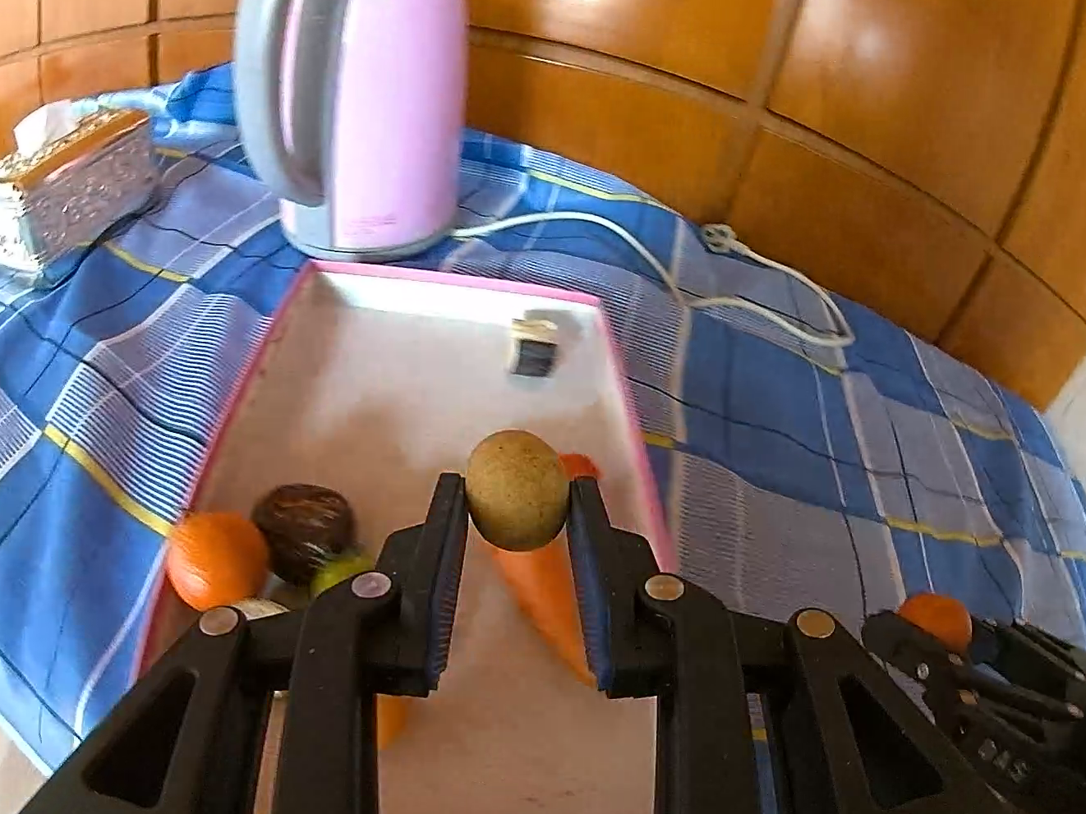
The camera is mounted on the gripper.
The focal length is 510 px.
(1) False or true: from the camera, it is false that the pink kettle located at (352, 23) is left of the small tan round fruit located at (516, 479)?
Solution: false
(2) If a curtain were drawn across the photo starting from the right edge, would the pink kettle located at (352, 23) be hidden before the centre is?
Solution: no
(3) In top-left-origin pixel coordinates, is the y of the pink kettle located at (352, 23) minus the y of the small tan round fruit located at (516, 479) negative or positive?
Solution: negative
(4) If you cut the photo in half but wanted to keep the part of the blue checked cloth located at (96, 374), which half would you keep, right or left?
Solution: left
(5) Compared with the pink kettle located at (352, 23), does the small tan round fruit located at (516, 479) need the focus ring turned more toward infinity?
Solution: no
